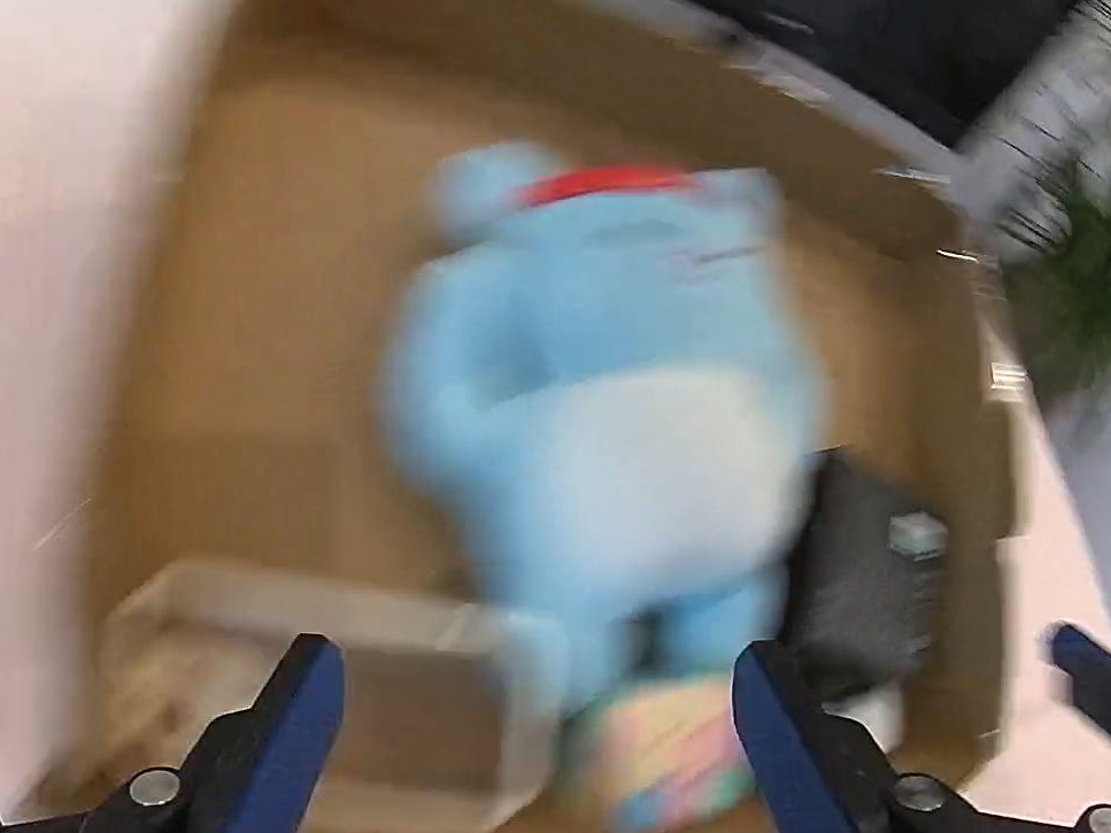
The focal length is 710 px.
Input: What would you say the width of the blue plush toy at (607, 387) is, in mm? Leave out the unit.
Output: 160
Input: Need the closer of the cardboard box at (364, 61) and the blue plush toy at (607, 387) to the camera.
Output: blue plush toy
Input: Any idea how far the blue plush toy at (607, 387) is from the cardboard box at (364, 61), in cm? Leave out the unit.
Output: 20.1
